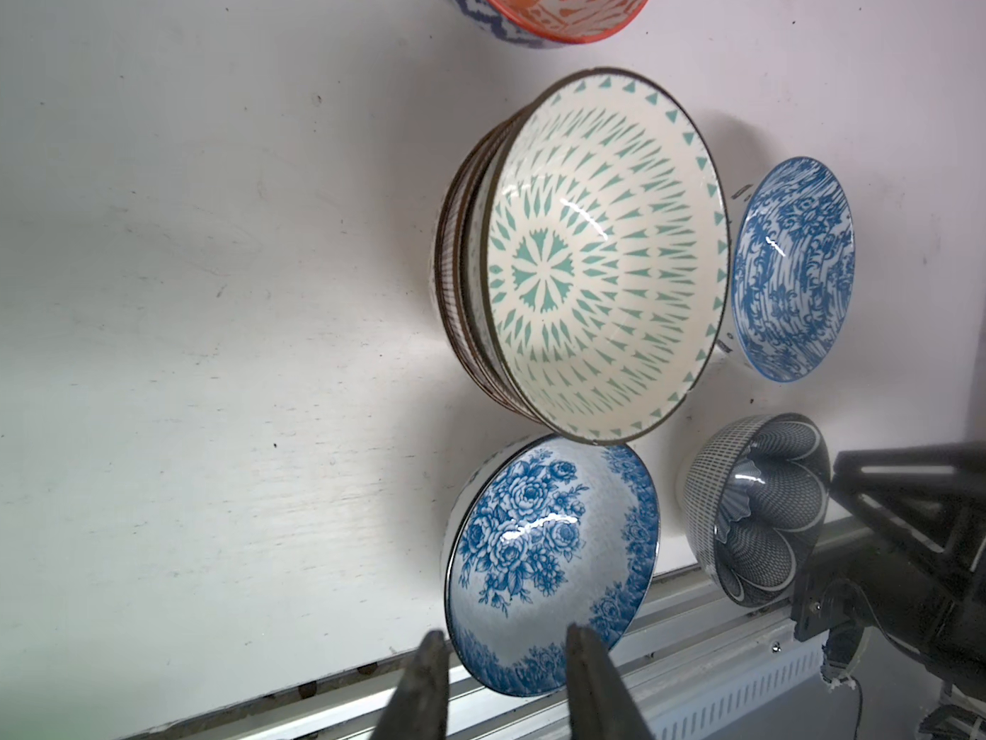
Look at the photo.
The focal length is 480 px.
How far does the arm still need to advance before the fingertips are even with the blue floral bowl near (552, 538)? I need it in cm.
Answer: Still 14.1 cm.
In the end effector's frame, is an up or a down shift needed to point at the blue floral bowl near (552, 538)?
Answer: Go down.
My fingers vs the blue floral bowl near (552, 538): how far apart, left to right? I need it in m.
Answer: Around 0.022 m right.
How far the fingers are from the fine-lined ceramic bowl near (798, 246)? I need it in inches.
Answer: The gap is 12.5 in.
